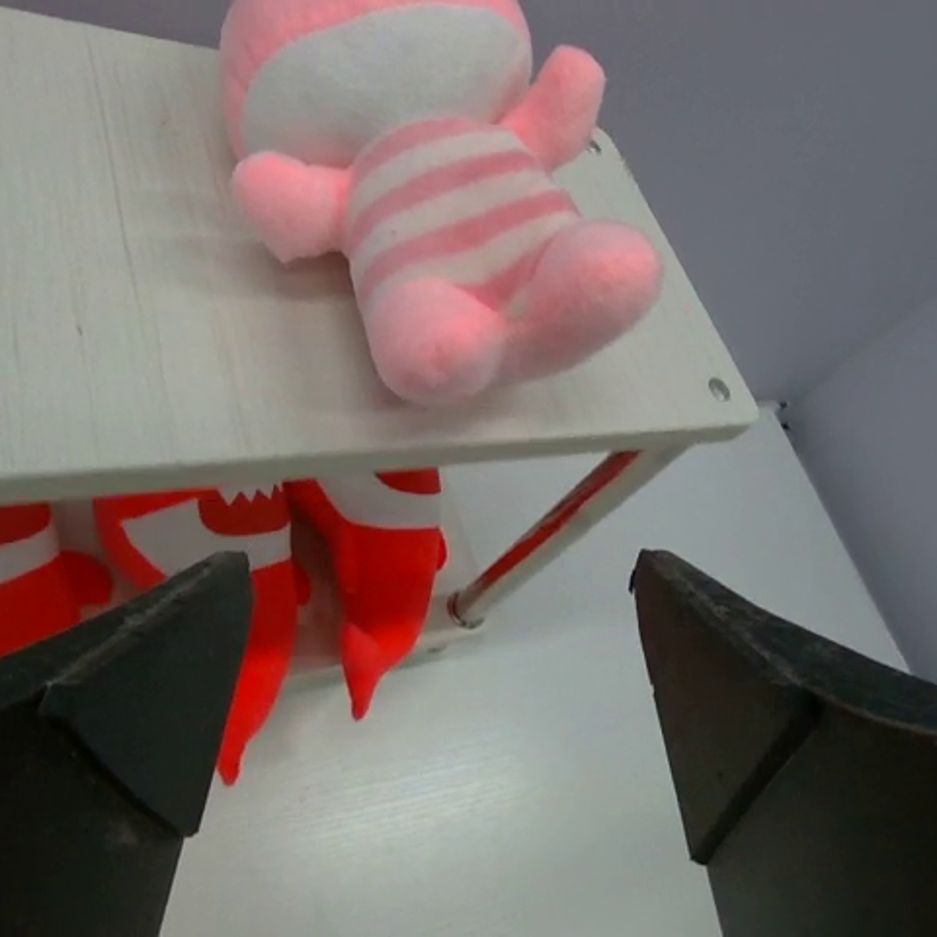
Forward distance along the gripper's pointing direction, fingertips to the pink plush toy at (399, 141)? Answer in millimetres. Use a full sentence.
Along the gripper's pointing direction, the pink plush toy lies ahead of the fingertips by 159 mm.
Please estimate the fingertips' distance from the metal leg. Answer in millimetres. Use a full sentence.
From the end effector fingertips to the metal leg it is 264 mm.
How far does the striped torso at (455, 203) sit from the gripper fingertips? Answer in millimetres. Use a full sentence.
The straight-line distance between the gripper tips and the striped torso at (455, 203) is 138 mm.
